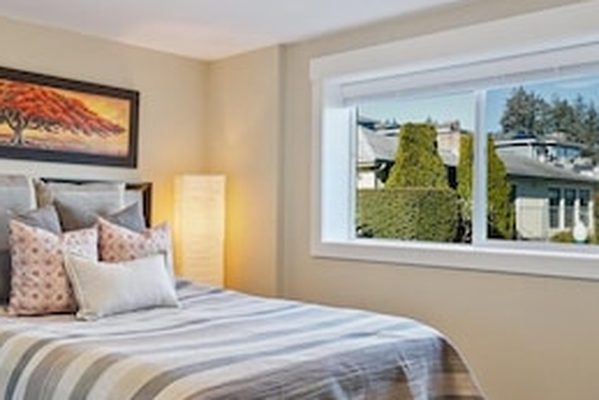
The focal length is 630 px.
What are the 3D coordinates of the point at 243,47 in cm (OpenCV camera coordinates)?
(-37, -96, 399)

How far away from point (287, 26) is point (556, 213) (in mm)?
1696

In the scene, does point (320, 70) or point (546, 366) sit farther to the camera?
point (320, 70)

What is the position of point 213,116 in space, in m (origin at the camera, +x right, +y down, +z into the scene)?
(-0.61, -0.57, 4.28)

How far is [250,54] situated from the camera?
4.07 m

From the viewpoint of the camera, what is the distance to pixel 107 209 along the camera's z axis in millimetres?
3186

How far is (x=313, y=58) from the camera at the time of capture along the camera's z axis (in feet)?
12.5

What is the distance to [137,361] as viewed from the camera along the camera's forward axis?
1.67 metres

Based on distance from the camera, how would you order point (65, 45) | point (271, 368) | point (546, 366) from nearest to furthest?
point (271, 368)
point (546, 366)
point (65, 45)

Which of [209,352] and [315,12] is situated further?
[315,12]

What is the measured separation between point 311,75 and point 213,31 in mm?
635

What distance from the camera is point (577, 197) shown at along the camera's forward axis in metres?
3.08

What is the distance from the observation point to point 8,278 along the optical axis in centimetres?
262

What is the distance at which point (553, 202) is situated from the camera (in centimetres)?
314

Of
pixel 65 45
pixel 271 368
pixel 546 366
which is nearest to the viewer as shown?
pixel 271 368

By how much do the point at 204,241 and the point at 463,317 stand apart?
1607 mm

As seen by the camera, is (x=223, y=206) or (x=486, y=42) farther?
(x=223, y=206)

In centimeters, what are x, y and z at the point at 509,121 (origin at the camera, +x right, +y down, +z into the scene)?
(102, -39, 328)

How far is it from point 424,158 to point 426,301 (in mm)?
800

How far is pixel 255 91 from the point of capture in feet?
13.2

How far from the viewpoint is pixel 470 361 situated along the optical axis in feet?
10.3

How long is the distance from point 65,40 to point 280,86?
1.31m

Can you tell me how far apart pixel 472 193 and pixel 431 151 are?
0.34 meters
